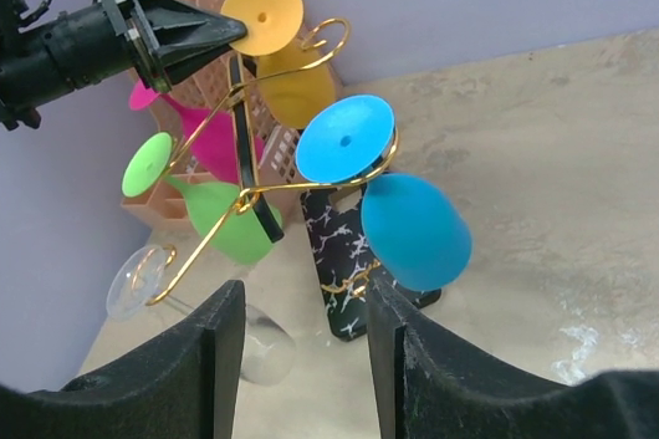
From the fingertips, the distance to the blue cup seen at (417, 233) comes to 25 centimeters.
Distance from the claw tips to the disc seen at (347, 137) is estimated at 21 centimeters.
